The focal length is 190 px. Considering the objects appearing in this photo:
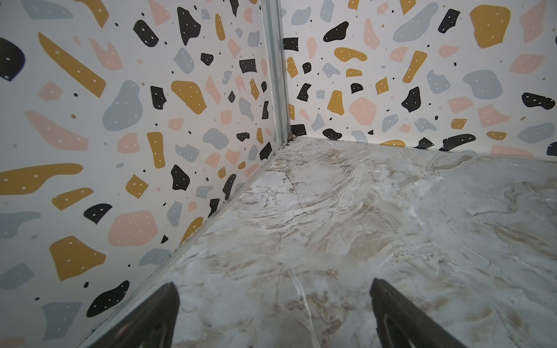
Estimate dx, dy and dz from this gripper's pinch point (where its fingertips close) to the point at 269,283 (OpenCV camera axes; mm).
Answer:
(-7, 59, 127)

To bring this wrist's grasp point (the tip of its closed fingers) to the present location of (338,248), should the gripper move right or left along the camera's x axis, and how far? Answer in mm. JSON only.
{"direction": "right", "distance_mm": 80}

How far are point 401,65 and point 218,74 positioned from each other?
1.117ft

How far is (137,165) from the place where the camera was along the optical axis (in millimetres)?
278

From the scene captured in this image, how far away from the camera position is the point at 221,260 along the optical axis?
0.256 meters

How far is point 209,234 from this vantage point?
294 mm

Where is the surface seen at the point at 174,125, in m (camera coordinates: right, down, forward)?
(-0.164, -0.085, 0.318)

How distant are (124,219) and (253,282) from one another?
0.200 meters

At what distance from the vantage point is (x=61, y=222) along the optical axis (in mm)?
217

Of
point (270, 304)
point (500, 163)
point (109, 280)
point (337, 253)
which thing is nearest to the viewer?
point (270, 304)

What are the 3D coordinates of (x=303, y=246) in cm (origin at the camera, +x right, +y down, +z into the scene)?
(3.7, 8.0, 25.6)

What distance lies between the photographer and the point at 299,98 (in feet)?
1.525

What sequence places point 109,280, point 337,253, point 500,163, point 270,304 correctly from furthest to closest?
1. point 500,163
2. point 109,280
3. point 337,253
4. point 270,304

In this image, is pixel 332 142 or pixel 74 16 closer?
pixel 74 16

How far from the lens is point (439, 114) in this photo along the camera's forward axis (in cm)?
37.1

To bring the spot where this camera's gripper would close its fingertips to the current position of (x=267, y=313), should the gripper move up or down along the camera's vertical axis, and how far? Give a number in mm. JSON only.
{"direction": "down", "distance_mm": 75}

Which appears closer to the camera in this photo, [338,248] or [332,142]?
[338,248]

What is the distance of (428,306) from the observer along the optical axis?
18.5 centimetres

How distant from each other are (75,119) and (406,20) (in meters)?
0.490

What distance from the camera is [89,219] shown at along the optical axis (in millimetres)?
239

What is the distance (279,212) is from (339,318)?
156 mm

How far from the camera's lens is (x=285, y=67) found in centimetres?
44.2

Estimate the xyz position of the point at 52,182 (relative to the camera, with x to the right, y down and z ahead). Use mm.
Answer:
(-237, 1, 207)

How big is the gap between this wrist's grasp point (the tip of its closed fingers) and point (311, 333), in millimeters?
122

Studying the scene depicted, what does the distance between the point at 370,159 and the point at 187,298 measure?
38.7 cm

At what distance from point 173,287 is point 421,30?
46.5 centimetres

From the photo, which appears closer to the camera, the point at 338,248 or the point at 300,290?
the point at 300,290
